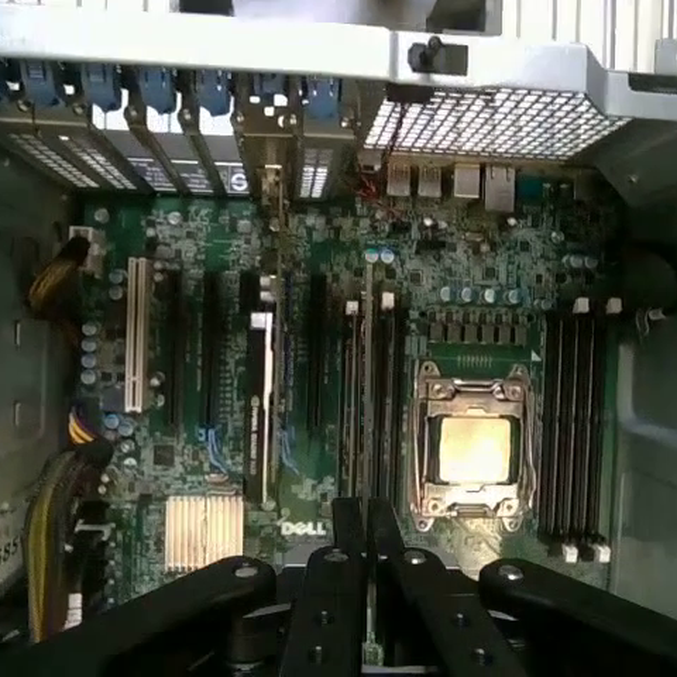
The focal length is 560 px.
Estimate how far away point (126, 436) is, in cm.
32.1
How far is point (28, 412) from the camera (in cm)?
27.3
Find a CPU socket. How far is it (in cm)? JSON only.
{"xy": [473, 433], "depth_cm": 32.8}
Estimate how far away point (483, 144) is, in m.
0.275
